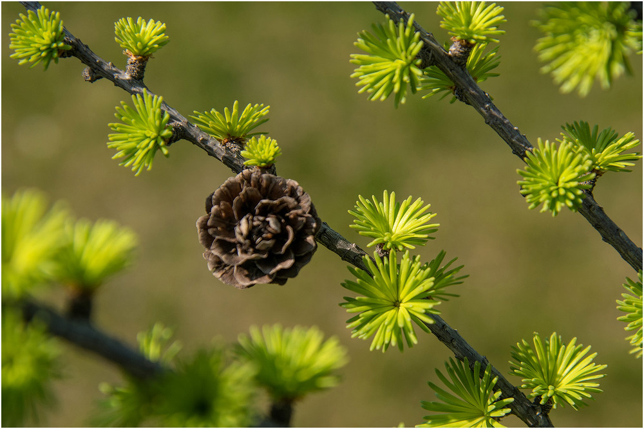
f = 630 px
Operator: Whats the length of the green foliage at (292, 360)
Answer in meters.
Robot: 0.021 m
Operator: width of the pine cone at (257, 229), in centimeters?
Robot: 2.5 cm
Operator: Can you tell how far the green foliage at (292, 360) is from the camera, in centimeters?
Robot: 12.4 cm
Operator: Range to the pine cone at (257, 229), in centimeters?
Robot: 12.7 cm
